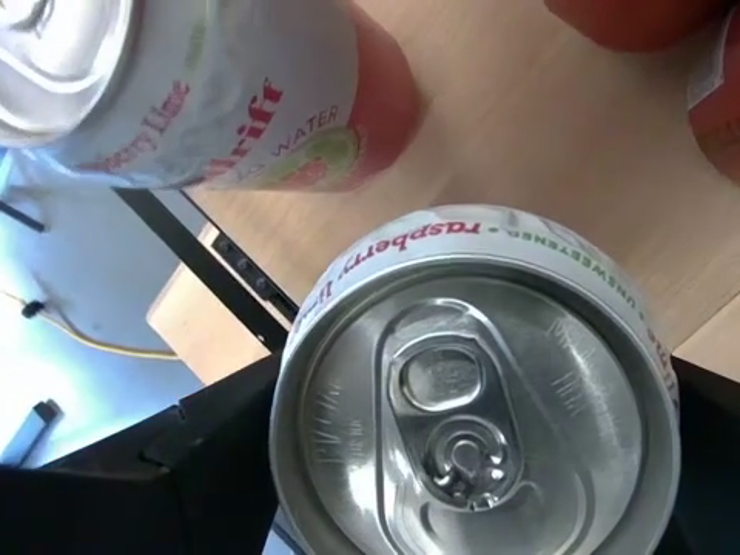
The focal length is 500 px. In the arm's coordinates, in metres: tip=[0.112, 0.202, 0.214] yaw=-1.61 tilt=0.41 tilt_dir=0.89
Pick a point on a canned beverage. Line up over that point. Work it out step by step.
Canned beverage: at (475, 430)
Going straight down, the gripper lands at: (474, 368)
Error right in the image ≈ 0.008 m
Error up in the image ≈ -0.001 m
Image right, in the arm's axes = (cos(yaw), sin(yaw)) = (cos(-1.61), sin(-1.61)) = (-0.039, -0.999)
Image up, in the arm's axes = (-sin(yaw), cos(yaw)) = (0.999, -0.039)
Move = error right × image right + error up × image up = 0.008 × (-0.039, -0.999) + (-0.001) × (0.999, -0.039) = (-0.001, -0.008) m
Target = tip + move = (0.112, 0.202) + (-0.001, -0.008) = (0.111, 0.194) m
Length of the move = √((-0.001)² + (-0.008)²) = 0.008 m
Lined up already (within 0.02 m)? 0.008 < 0.02, so yes
